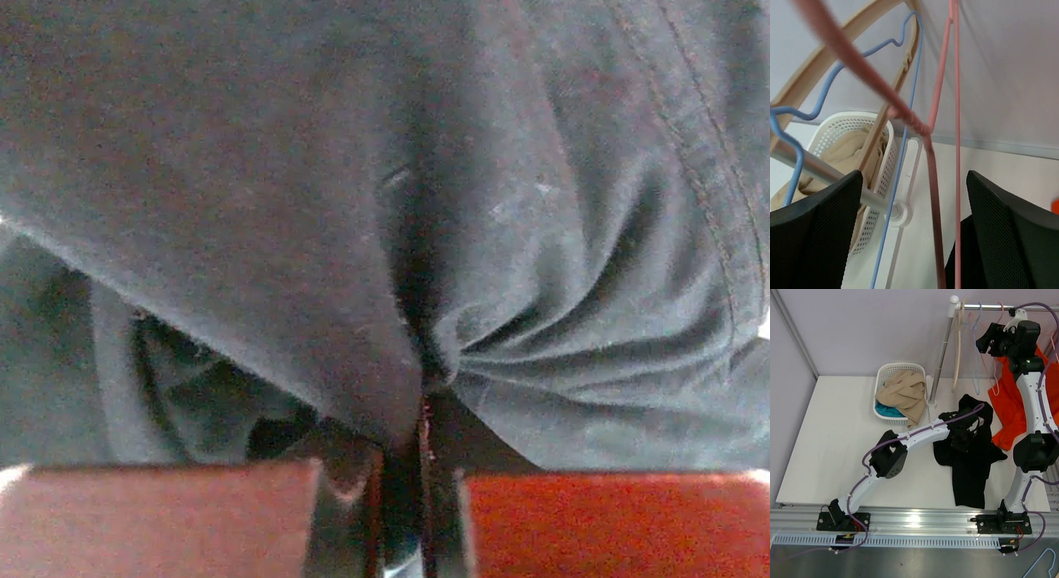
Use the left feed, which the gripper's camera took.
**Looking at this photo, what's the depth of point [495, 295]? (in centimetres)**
12.6 centimetres

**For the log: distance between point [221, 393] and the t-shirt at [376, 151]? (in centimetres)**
6.1 centimetres

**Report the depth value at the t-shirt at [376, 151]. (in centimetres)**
11.4 centimetres

